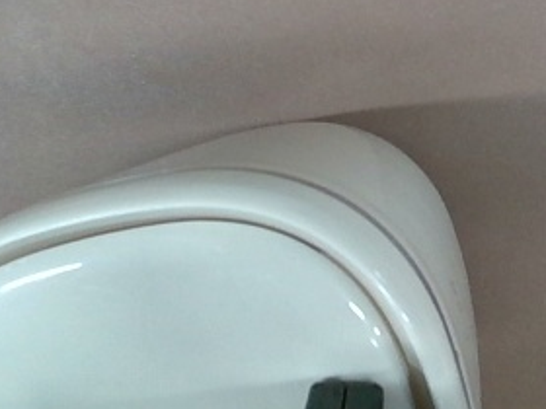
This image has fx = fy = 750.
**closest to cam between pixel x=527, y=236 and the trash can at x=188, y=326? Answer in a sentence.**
Of pixel x=527, y=236 and the trash can at x=188, y=326, nearest the camera position is the trash can at x=188, y=326.

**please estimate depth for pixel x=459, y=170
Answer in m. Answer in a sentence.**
Pixel x=459, y=170 lies at roughly 0.28 m from the camera.

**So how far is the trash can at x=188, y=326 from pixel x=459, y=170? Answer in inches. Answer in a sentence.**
Measured point to point, the trash can at x=188, y=326 and pixel x=459, y=170 are 6 in apart.

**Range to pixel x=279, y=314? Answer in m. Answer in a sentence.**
Looking through the camera, pixel x=279, y=314 is about 0.16 m away.

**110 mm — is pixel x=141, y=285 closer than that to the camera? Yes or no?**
no

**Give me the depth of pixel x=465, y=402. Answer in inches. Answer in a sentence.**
The distance from the camera to pixel x=465, y=402 is 6 in.

